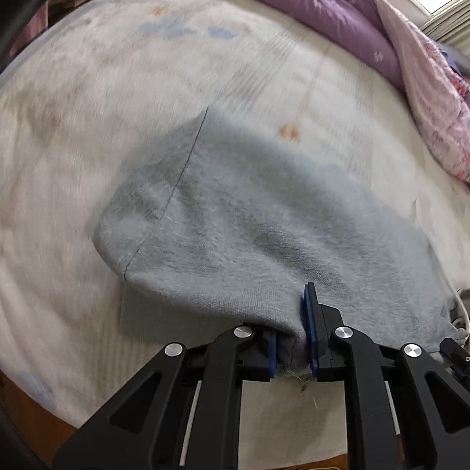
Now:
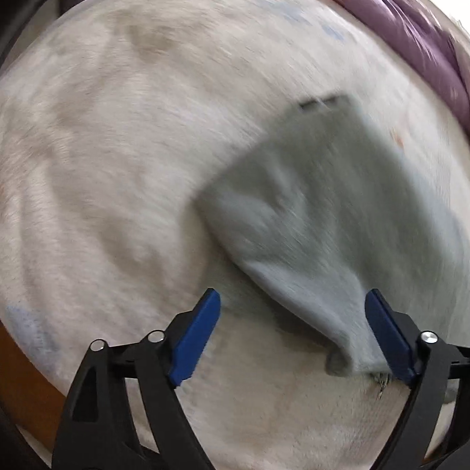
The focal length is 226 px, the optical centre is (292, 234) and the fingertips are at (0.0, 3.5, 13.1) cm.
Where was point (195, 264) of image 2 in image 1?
[113, 307]
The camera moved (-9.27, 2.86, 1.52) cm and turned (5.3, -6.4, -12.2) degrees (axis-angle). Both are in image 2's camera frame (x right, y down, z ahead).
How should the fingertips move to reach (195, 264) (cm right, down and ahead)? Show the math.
In image 1: (113, 307)
Lens distortion: too large to triangulate
Depth ≈ 14.0 cm
Right of the camera ≈ -6.5 cm
Down from the camera ≈ 2.0 cm
From the fingertips = (right, down, depth) - fingertips = (-6.5, 2.0, 14.0) - (0.0, 3.5, 13.1) = (-6.5, -1.5, 0.9) cm
Is that point where the fingertips would close? no
